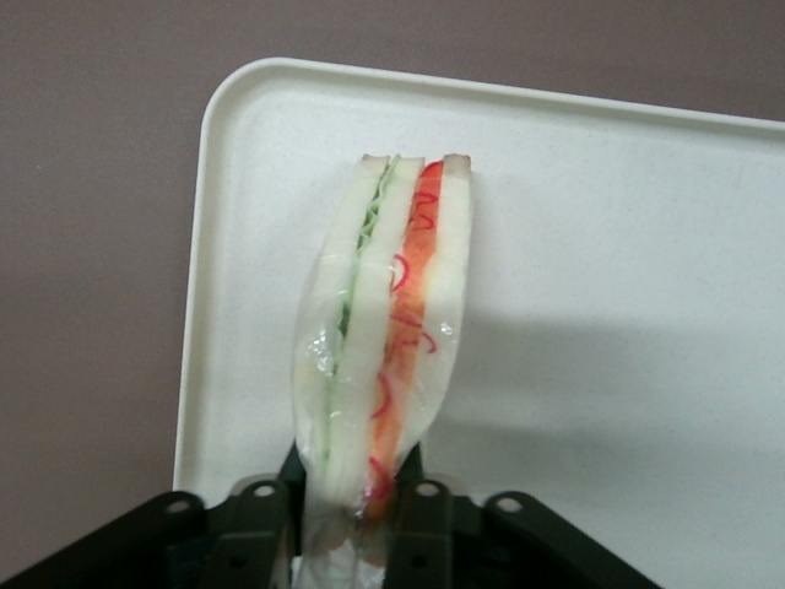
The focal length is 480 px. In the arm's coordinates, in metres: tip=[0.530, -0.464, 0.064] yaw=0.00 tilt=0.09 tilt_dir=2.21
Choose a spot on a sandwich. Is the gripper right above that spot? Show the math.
Sandwich: pixel (383, 331)
Going straight down, the gripper lands at: (360, 453)
Offset right in the picture ≈ 0.010 m
Offset up in the picture ≈ 0.046 m
Picture right, in the arm's axes = (cos(yaw), sin(yaw)) = (cos(0.00), sin(0.00)) = (1.000, 0.000)
Picture up, in the arm's axes = (-sin(yaw), cos(yaw)) = (0.000, 1.000)
Move = offset right * picture right + offset up * picture up = 0.010 * (1.000, 0.000) + 0.046 * (0.000, 1.000) = (0.010, 0.046) m
New position = tip + move = (0.530, -0.464) + (0.010, 0.046) = (0.540, -0.418) m
Length of the move = sqrt(0.010^2 + 0.046^2) = 0.047 m
Lined up (within 0.02 m)? 0.047 >= 0.02, so no
